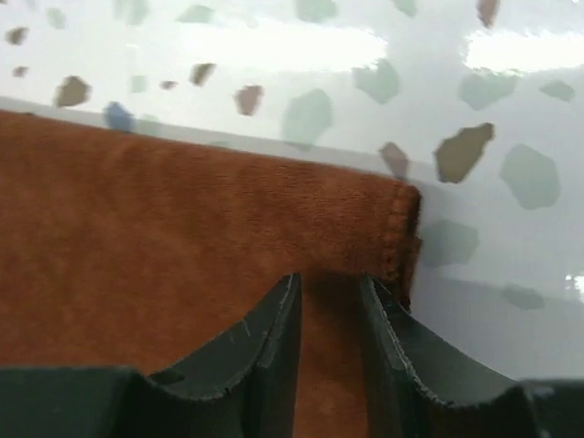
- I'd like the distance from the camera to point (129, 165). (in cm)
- Roughly 17.3 centimeters.
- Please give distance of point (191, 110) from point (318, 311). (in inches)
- Roughly 3.3 inches.
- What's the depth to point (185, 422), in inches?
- Roughly 1.8 inches.
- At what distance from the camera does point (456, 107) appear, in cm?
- Roughly 13.6 centimeters.
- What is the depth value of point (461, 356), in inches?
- Roughly 3.3 inches.
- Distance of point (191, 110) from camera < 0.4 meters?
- Yes.
